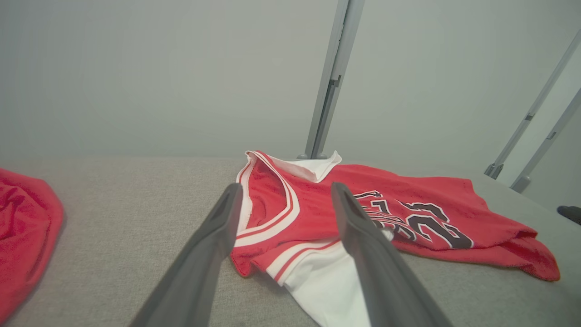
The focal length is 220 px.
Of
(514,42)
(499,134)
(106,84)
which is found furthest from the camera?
(499,134)

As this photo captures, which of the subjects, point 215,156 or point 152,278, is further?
point 215,156

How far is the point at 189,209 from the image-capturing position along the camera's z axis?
0.25 m

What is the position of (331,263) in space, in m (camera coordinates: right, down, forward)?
(0.038, 0.086, 0.213)

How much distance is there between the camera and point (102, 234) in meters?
0.21

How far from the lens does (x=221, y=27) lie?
50.8 cm

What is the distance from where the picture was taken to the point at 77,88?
0.47m

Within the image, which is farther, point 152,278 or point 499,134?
point 499,134

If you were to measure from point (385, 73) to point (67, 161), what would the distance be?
0.79m

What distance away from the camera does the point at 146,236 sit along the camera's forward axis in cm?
21.3

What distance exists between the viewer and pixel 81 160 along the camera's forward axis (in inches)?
12.30

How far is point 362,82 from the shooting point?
0.69 m

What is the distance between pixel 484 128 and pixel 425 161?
0.32 meters

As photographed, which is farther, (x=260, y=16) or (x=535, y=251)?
(x=260, y=16)

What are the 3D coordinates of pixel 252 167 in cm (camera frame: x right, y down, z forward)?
(-5.7, -0.8, 32.5)

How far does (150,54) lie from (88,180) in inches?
13.98

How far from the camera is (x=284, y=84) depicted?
62.1cm

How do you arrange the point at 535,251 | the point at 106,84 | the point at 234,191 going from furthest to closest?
the point at 106,84 > the point at 535,251 > the point at 234,191

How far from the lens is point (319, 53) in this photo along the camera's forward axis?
0.61 metres

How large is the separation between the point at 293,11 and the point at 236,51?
6.79 inches

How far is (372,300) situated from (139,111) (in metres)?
0.65

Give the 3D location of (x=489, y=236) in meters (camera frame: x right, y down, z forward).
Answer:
(0.253, 0.081, 0.275)

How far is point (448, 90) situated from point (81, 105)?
3.612 ft
